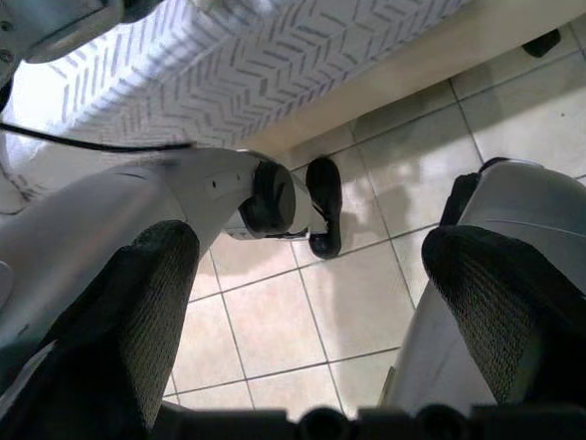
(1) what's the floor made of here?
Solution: light beige tiles
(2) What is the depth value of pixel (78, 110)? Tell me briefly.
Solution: Estimated at 0.362 m.
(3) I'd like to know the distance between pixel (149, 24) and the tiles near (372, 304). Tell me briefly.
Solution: ~0.550 m
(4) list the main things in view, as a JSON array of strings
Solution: ["patterned fabric", "floor tiles", "grey robot parts", "black gripper fingers", "black cable"]
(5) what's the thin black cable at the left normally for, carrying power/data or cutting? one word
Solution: carrying
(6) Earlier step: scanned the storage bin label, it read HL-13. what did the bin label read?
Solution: HL-13
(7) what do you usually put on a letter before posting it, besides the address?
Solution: a postage stamp
